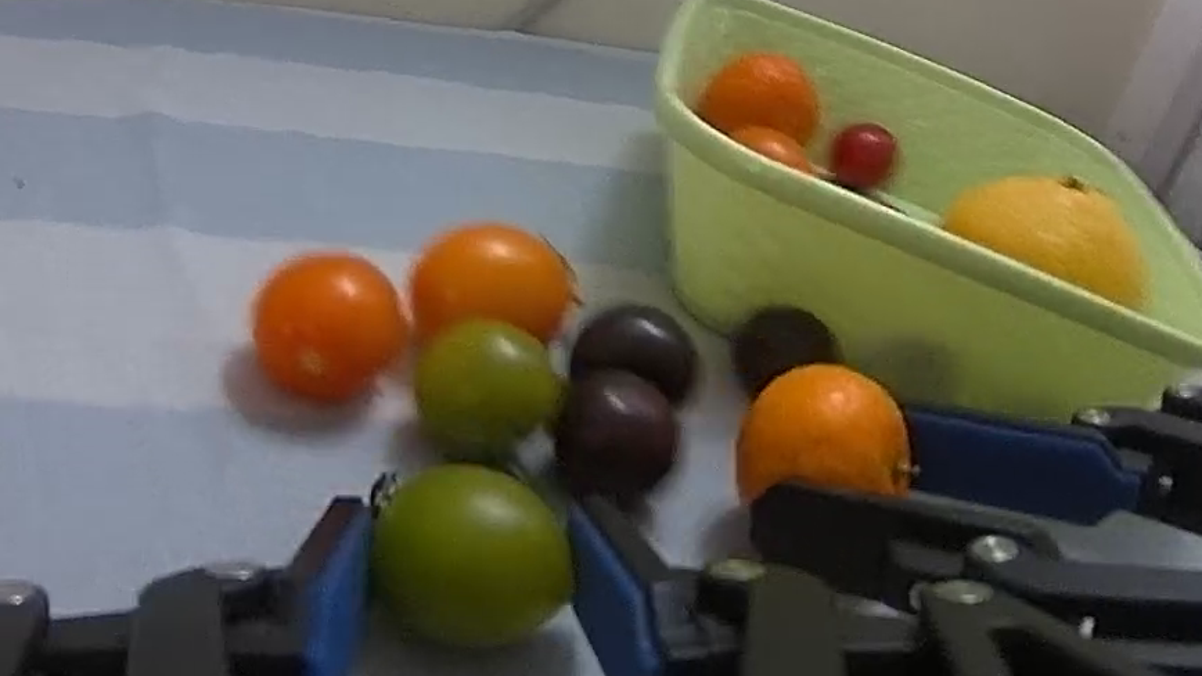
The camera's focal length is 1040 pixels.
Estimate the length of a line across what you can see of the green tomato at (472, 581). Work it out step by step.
Actual span ≈ 2.8 cm
Opposite edges: (472, 463), (472, 648)
Apparent span = 648 - 463 = 185 px
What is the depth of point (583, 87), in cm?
39.3
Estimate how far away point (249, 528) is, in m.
0.17
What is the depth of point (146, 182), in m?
0.25
